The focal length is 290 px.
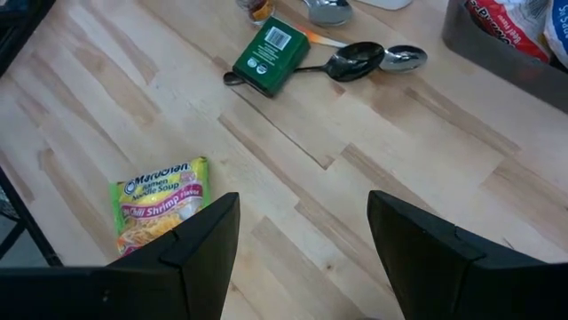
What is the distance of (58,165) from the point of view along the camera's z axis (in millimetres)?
457

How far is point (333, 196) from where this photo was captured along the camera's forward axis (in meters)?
0.33

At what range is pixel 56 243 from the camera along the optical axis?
0.43 metres

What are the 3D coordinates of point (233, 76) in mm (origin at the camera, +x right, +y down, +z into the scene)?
(-65, -109, 382)

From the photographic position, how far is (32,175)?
47.1cm

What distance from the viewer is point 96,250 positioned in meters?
0.41

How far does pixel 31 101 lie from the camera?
497 millimetres

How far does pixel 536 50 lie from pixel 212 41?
0.36 meters

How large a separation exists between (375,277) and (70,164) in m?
0.47

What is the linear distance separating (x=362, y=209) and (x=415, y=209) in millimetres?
235

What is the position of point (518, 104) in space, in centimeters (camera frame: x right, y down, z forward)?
(23.8, -5.4, 28.9)

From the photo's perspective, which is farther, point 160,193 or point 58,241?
point 58,241

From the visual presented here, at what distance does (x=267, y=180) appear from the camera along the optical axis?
1.162ft

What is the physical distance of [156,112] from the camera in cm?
41.6

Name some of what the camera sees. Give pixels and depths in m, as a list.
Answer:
- packet [160,204]: 0.339 m

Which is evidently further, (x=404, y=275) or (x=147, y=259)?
(x=404, y=275)

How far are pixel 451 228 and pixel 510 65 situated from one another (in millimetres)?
276

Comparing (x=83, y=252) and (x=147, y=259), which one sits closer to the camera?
(x=147, y=259)
